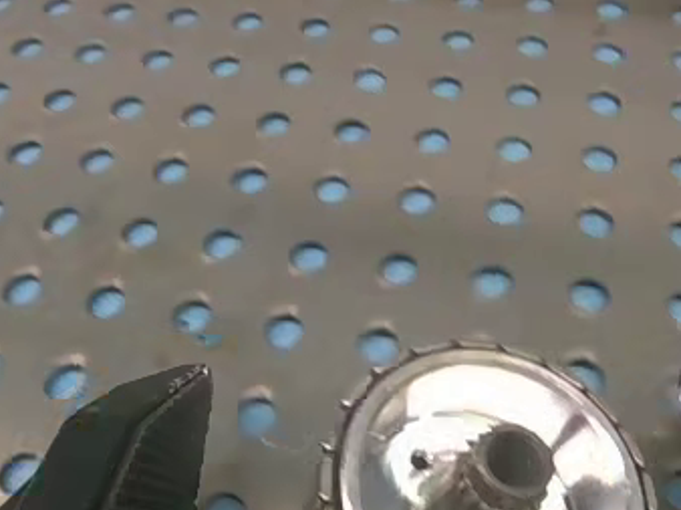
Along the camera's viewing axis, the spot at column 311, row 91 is 0.163 meters out.
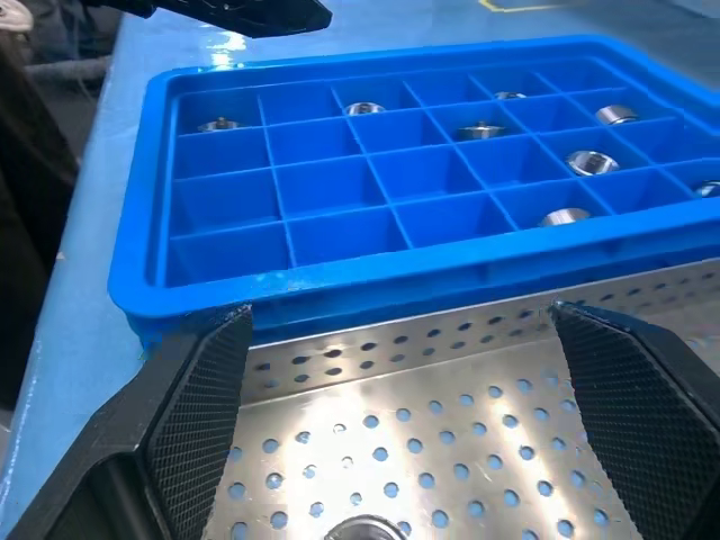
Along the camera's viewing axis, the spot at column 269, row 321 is 0.167 meters out.
